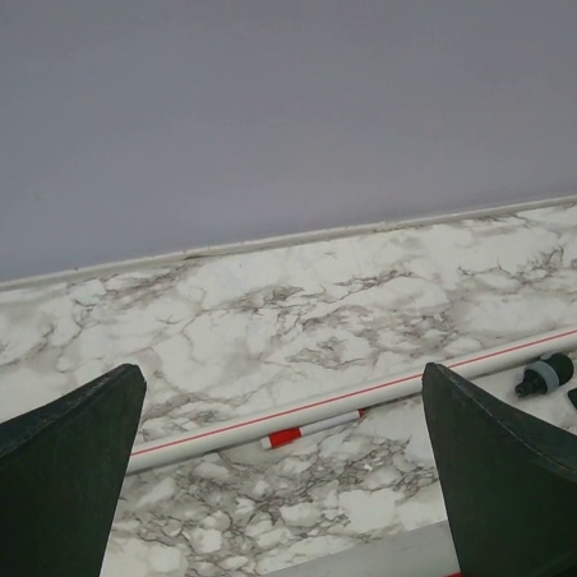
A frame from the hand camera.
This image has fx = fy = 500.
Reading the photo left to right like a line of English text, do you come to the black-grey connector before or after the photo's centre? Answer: After.
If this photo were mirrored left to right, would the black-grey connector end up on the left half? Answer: Yes.
